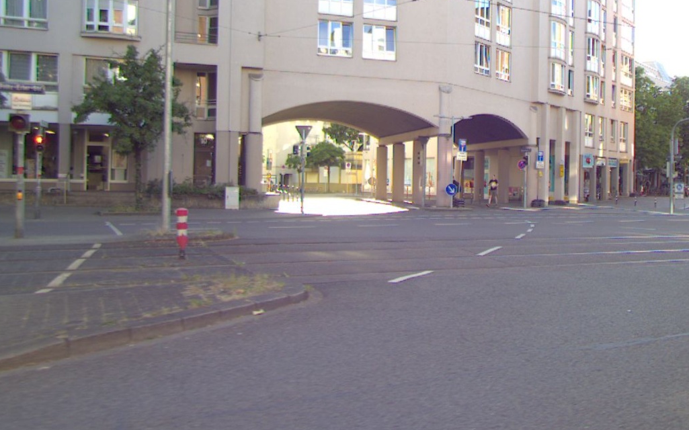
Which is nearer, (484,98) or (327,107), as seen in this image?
(484,98)

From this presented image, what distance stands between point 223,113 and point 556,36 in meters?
23.7

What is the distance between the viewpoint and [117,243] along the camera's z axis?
42.4 feet

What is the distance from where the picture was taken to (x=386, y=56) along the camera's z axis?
34.2 m

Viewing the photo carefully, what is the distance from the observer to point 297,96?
3343cm

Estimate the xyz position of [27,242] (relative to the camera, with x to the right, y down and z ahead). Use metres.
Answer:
(-5.75, 0.47, 12.97)

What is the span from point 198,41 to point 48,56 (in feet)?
21.1

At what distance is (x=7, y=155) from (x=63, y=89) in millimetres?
4935

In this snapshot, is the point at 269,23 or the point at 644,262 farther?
the point at 269,23

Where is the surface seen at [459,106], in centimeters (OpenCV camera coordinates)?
(646, -584, 3621)

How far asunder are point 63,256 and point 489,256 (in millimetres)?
6914

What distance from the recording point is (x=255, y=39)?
32328 millimetres

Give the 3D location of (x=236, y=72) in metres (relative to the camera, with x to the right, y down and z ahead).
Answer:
(-5.06, -6.57, 32.25)

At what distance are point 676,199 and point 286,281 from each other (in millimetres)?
44298

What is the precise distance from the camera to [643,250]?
12498mm

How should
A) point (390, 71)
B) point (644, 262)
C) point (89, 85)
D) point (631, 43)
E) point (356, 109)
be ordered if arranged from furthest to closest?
point (631, 43)
point (356, 109)
point (390, 71)
point (89, 85)
point (644, 262)

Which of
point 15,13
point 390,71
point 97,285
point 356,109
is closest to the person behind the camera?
point 97,285

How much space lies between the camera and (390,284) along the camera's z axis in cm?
838

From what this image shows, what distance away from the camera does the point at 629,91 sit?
5410 cm

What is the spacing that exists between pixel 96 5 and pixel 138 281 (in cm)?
2632

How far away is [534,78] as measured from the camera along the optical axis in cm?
4147

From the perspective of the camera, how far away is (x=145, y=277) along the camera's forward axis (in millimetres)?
9015

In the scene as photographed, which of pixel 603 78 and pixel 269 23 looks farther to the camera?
pixel 603 78
